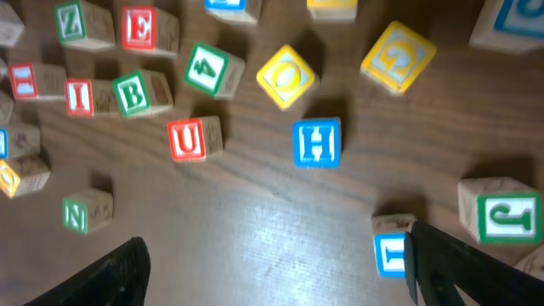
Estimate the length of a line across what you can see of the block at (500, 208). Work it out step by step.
Actual size ≈ 4.1 cm
Opposite edges: (500, 178), (500, 243)
Apparent size = 243 − 178 = 65 px
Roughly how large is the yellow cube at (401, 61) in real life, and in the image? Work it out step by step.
Actual size ≈ 3.0 cm
Opposite edges: (376, 43), (418, 74)
Apparent size = √((418 − 376)² + (74 − 43)²) = 52 px
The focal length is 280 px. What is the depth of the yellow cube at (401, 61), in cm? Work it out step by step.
Distance = focal length × actual size / apparent size = 280 × 3.0 / 52 = 16.2 cm
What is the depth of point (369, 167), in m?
0.20
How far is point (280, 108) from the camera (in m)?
0.21
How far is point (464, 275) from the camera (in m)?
0.07
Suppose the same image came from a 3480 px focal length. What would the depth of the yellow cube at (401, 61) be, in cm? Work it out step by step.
Distance = focal length × actual size / apparent size = 3480 × 3.0 / 52 = 200.8 cm
